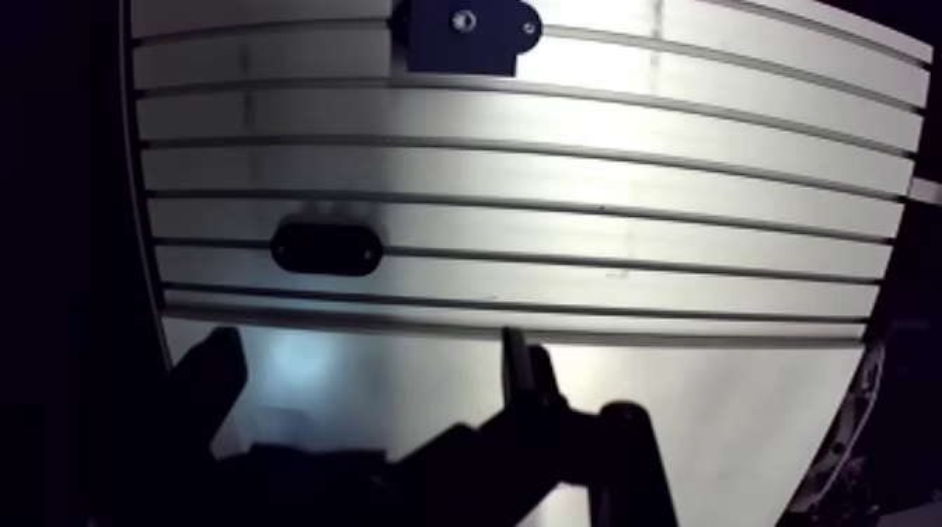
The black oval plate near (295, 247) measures 44mm across.
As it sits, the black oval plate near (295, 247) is 15mm tall.
